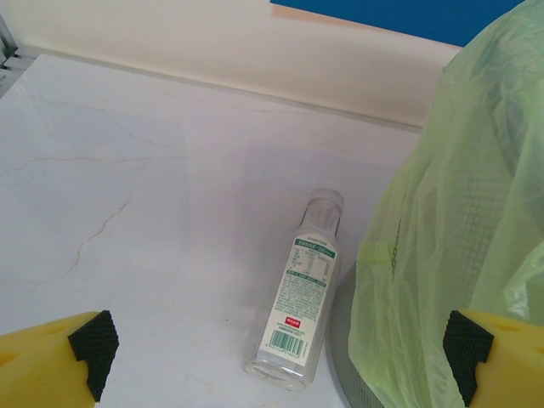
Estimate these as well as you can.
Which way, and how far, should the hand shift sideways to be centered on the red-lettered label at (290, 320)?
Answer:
Right 1.2 centimetres.
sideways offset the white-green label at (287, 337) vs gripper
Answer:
Right 1.0 centimetres.
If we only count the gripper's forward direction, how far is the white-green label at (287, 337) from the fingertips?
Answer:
12.2 centimetres.
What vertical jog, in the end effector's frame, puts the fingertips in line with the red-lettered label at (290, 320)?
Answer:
Down 13.1 centimetres.
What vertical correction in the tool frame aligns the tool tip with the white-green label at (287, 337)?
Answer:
Down 13.7 centimetres.
